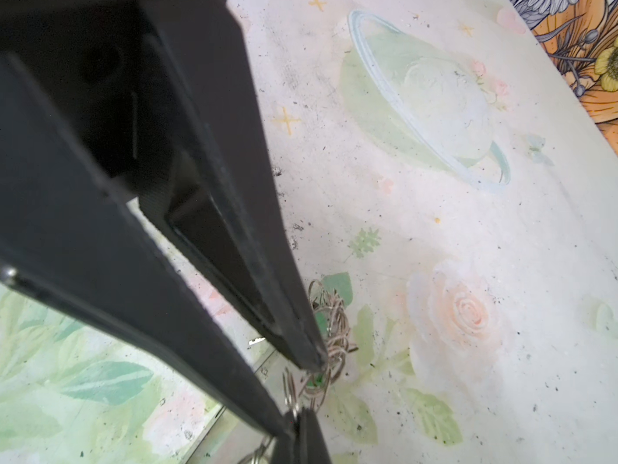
Where along the depth axis is the spot at (x=318, y=290), counting from the camera? Answer in a sentence.
The spot at (x=318, y=290) lies at roughly 244 millimetres from the camera.
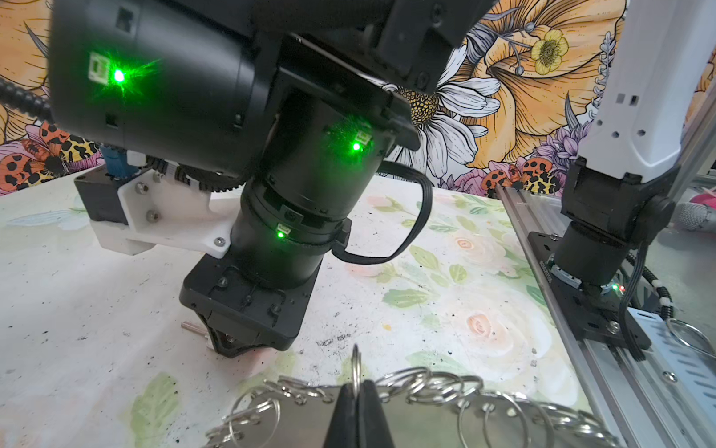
Where along the depth axis is the spot at (x=297, y=181), counting from the camera? Answer in a sentence.
The spot at (x=297, y=181) lies at roughly 139 millimetres from the camera.
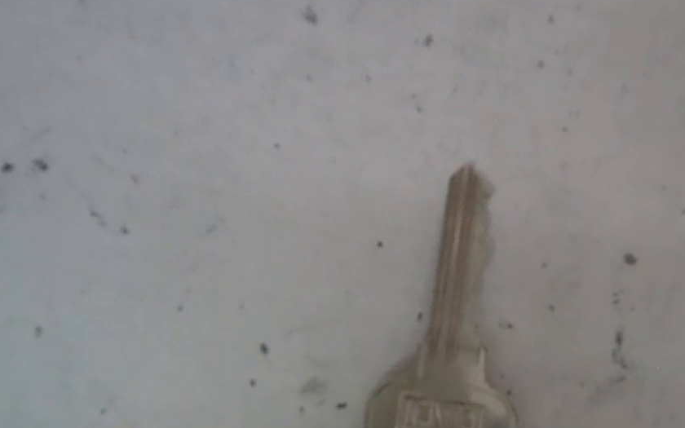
Where along the depth axis is the spot at (x=285, y=99), counting from the camera? Answer in a sentence.
The spot at (x=285, y=99) lies at roughly 97 millimetres from the camera.
